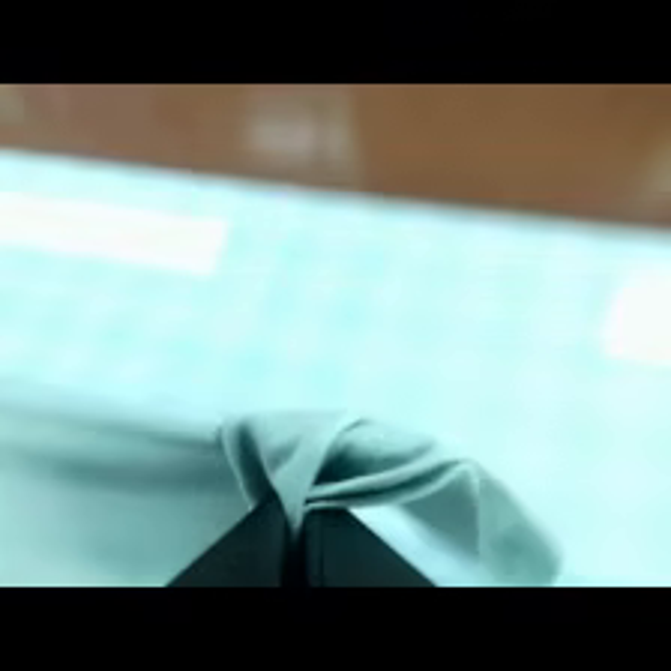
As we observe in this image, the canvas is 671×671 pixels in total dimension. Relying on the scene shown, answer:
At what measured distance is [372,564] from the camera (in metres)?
0.141

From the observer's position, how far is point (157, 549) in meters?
0.446
